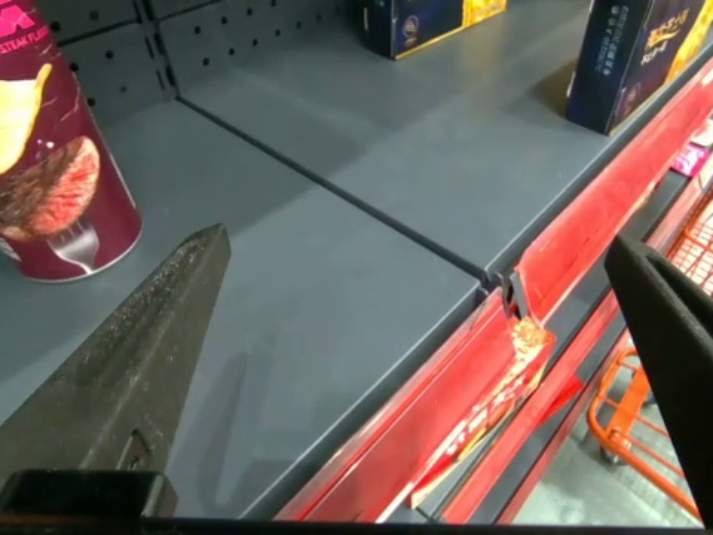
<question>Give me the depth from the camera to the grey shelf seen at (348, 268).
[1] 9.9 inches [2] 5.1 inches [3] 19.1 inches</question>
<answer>1</answer>
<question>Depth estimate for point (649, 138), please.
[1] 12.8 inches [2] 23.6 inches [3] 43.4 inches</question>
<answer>1</answer>
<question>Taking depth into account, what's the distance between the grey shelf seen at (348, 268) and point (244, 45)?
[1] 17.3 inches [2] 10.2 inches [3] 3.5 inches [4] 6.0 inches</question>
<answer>2</answer>
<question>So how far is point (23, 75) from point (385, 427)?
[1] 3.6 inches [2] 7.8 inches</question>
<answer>2</answer>
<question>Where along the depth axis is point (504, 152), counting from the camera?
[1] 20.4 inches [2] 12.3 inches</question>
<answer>2</answer>
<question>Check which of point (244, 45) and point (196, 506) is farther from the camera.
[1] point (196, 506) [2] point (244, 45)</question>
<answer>2</answer>
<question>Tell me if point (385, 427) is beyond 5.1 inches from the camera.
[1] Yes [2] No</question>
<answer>1</answer>
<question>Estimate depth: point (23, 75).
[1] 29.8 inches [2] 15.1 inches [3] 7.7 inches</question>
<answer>3</answer>
